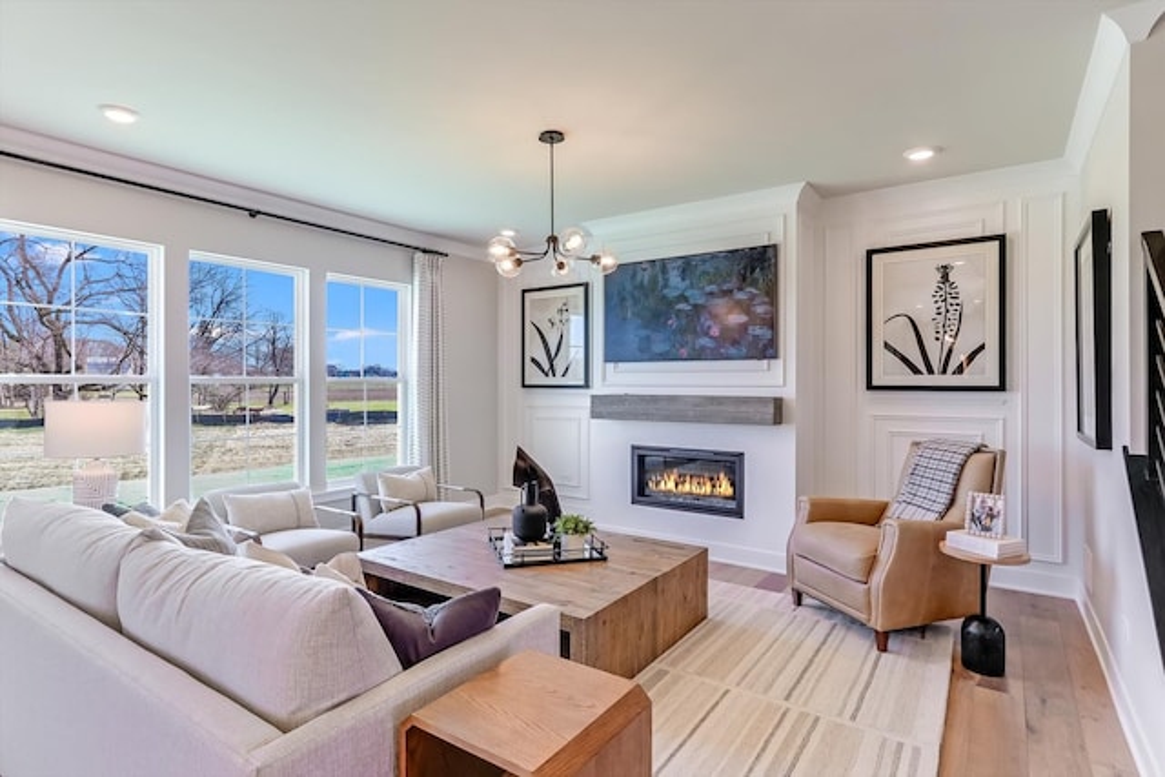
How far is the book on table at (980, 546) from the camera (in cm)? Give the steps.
Edges: (944, 539), (1026, 552)
True size ≈ 36.2 cm
Apparent size = √((1026 - 944)² + (552 - 539)²) = 83 px
Focal length ≈ 600 px
Distance = focal length × true size / apparent size = 600 × 36.2 / 83 = 261.7 cm
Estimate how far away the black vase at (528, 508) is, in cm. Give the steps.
Edges: (530, 480), (530, 543)
True size ≈ 33.7 cm
Apparent size = 543 - 480 = 63 px
Distance = focal length × true size / apparent size = 600 × 33.7 / 63 = 321.0 cm
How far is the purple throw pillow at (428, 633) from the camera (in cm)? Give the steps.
Edges: (356, 590), (499, 589)
True size ≈ 35.3 cm
Apparent size = √((499 - 356)² + (590 - 589)²) = 143 px
Distance = focal length × true size / apparent size = 600 × 35.3 / 143 = 148.1 cm
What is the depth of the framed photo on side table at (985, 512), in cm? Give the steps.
Edges: (985, 492), (985, 536)
True size ≈ 20.0 cm
Apparent size = 536 - 492 = 44 px
Distance = focal length × true size / apparent size = 600 × 20.0 / 44 = 272.7 cm
